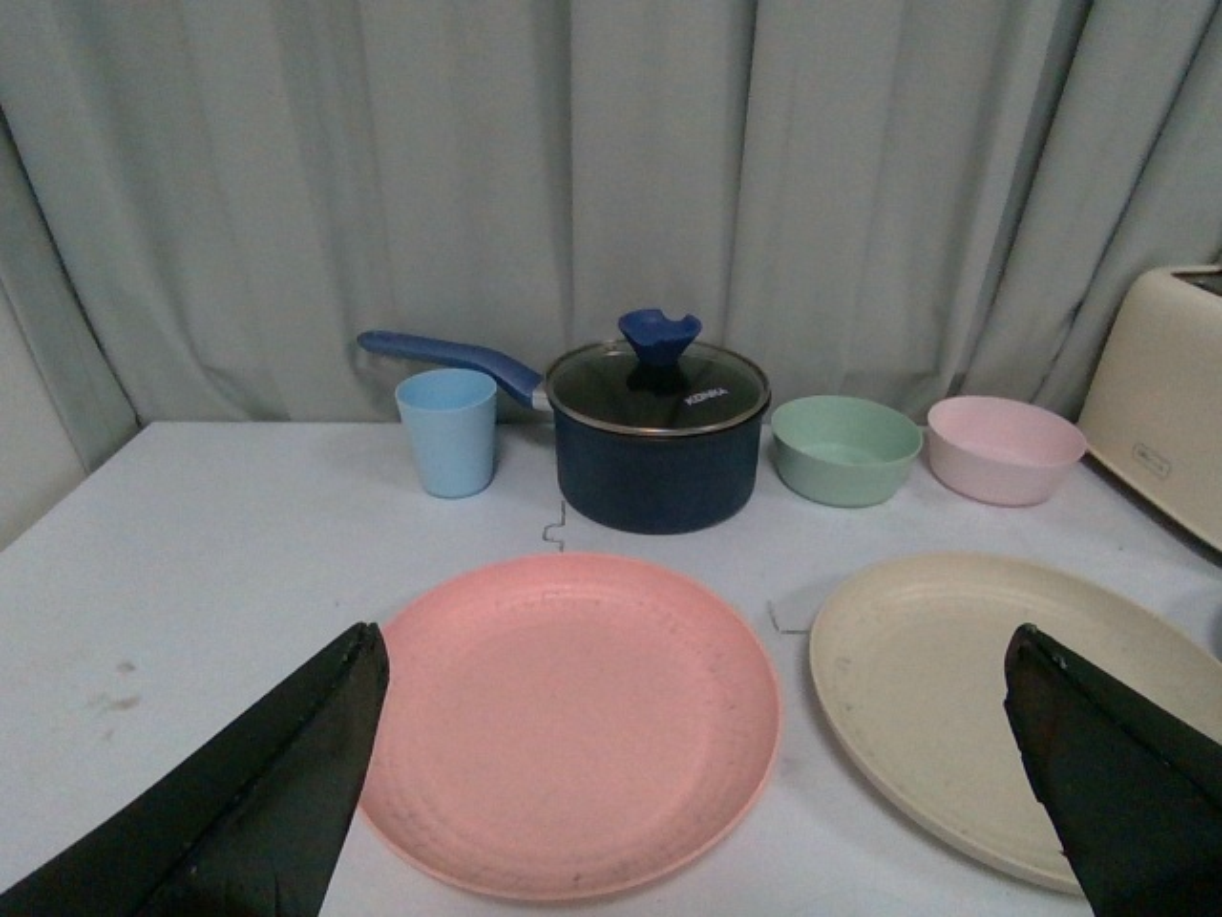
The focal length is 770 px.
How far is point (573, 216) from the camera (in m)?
0.588
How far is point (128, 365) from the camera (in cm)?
66.8
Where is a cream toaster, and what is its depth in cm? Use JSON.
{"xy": [1152, 411], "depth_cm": 59.0}
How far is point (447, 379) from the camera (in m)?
0.615
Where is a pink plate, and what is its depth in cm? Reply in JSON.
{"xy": [579, 734], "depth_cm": 40.4}
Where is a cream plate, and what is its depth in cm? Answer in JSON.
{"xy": [909, 639], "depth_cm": 45.8}
